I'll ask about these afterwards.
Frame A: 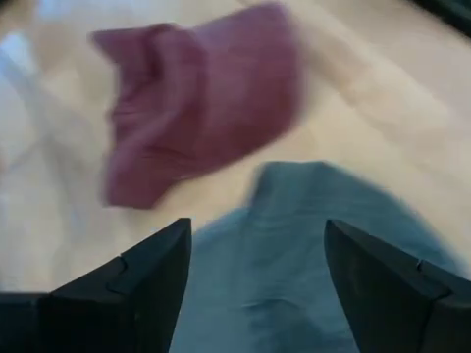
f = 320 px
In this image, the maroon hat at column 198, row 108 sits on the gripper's left.
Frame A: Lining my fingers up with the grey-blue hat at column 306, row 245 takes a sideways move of 4.3 cm right.
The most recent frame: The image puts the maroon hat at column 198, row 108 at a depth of 24.4 cm.
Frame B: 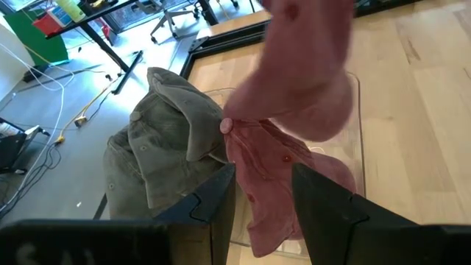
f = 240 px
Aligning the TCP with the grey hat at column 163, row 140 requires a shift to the left.
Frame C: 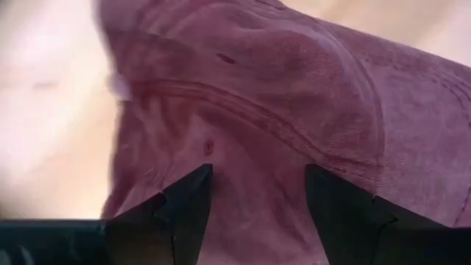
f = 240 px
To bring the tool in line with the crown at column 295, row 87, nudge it right.
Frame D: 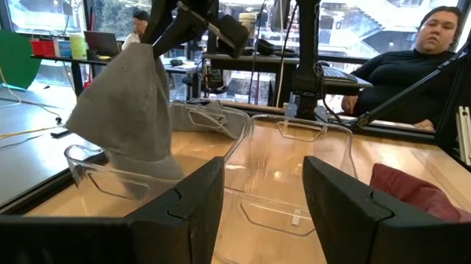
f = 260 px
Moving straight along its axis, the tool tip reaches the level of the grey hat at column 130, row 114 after 14.8 cm.
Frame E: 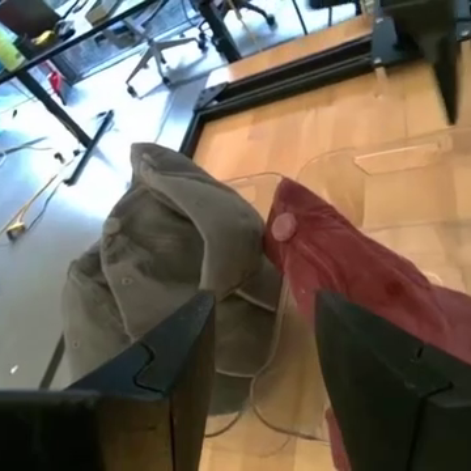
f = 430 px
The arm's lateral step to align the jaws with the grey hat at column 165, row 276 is 5.2 cm left.
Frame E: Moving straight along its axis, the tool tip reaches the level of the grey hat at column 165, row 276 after 19.4 cm.
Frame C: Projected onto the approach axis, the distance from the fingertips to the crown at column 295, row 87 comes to 4.3 cm.
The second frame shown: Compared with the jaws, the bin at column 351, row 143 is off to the right.
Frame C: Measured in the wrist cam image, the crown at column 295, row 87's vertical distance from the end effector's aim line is 3.4 cm up.
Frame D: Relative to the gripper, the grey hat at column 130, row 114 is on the left.
